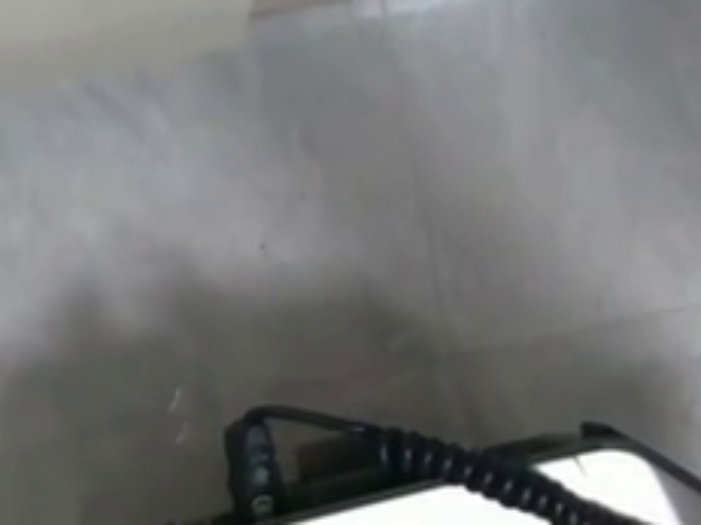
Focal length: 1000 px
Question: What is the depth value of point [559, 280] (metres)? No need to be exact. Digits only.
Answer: 0.76

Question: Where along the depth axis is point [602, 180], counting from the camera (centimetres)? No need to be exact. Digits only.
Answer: 77

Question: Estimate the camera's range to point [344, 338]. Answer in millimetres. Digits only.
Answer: 718

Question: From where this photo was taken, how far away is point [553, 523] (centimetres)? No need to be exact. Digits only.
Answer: 47

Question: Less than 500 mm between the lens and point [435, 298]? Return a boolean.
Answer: false

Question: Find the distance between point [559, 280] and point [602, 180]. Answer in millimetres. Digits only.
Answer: 83

